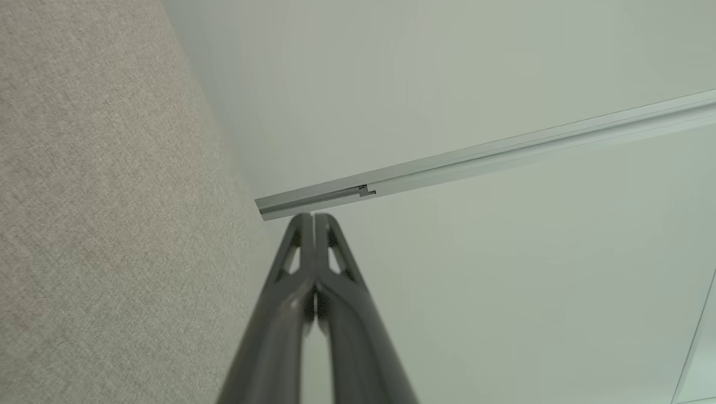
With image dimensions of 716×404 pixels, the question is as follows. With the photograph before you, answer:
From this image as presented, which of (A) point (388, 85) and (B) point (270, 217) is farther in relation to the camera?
(B) point (270, 217)

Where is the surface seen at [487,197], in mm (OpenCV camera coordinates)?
(280, -12, 841)

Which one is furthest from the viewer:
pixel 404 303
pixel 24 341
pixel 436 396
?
pixel 436 396

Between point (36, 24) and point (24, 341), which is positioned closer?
point (24, 341)

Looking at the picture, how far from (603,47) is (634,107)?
0.147 m

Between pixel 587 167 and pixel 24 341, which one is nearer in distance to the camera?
pixel 24 341

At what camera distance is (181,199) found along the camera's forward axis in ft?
0.884

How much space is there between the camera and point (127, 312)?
0.625 feet

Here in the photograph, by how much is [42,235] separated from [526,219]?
0.903 m

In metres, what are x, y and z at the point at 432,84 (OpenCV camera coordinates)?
(0.131, -0.208, 0.674)

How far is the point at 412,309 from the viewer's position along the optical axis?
39.54 inches

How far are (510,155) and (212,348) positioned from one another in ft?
2.247

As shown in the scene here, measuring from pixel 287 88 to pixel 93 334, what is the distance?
55.6 centimetres

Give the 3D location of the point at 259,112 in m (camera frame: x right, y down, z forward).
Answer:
(-0.184, -0.167, 0.676)

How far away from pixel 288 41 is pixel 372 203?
37.4 cm

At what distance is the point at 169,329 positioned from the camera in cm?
22.1

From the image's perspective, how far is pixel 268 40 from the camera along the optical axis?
0.606 meters

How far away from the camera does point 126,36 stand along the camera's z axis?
0.251m

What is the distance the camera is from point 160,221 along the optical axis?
0.238m

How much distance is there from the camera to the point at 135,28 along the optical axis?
266 millimetres

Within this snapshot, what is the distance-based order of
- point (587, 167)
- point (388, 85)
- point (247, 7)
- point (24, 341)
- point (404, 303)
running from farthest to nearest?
point (404, 303), point (587, 167), point (388, 85), point (247, 7), point (24, 341)

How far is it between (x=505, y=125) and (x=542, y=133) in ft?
0.250

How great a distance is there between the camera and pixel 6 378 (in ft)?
0.409
